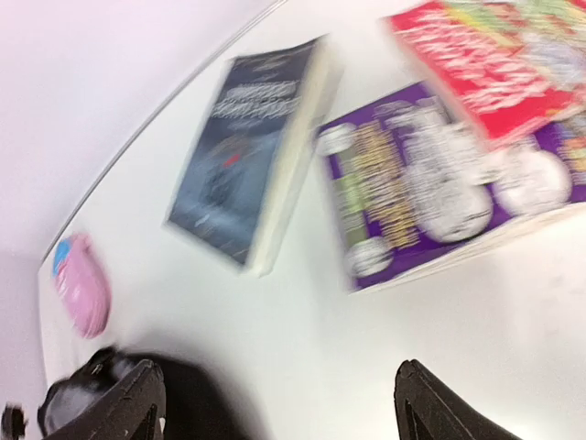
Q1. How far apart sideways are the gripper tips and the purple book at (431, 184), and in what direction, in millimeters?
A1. Right 89 millimeters

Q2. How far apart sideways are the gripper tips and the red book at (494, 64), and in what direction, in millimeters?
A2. Right 130 millimeters

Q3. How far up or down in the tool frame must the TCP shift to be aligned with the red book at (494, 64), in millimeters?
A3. Up 108 millimeters

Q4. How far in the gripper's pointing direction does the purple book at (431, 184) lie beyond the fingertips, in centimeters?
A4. 11.3 centimeters

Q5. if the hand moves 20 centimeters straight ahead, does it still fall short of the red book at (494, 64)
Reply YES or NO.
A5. NO

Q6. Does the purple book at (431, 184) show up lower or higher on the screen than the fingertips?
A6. Higher

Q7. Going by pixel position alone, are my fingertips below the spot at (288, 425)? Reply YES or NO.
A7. NO

